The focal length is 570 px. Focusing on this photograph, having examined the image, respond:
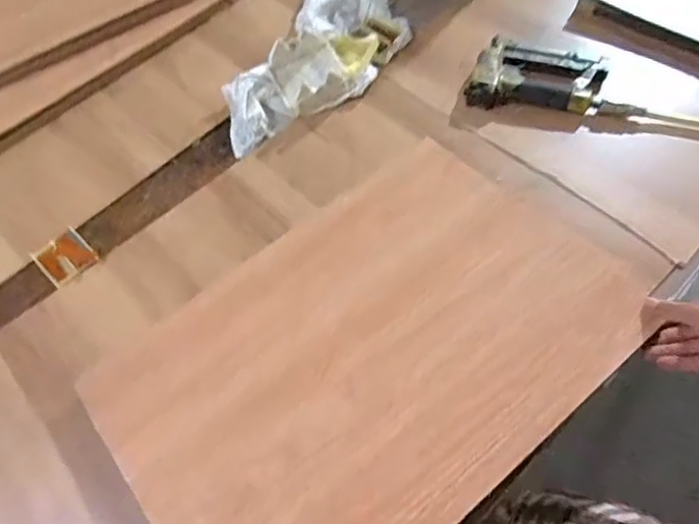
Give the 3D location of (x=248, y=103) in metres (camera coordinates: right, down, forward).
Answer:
(-0.153, -0.241, 0.849)

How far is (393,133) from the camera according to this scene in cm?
84.2

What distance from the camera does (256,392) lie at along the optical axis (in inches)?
24.17

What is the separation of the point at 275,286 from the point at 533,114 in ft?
1.515

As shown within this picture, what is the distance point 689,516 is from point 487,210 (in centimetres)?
106.5

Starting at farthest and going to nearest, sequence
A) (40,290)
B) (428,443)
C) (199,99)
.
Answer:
(199,99)
(40,290)
(428,443)

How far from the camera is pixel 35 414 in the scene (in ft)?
2.070

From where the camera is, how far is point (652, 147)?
2.714 ft

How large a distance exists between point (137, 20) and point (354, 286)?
62.4cm

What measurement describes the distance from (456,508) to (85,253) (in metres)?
0.547

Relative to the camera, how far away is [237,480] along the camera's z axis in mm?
580

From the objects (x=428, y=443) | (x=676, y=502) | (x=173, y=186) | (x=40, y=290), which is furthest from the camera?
(x=676, y=502)

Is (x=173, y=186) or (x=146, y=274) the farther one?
(x=173, y=186)

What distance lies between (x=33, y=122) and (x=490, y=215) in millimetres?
711

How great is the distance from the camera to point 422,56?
0.977 m

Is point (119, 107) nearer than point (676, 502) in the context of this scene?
Yes

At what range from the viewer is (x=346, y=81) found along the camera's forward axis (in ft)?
2.841

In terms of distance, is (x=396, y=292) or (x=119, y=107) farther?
(x=119, y=107)

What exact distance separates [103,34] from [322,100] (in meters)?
0.406

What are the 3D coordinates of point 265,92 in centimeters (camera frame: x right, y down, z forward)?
(-13.1, -26.1, 86.2)

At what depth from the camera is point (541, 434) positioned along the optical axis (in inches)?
23.20

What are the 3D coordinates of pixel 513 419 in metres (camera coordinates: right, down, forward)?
(0.163, 0.158, 0.602)

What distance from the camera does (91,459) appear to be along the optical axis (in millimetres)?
598
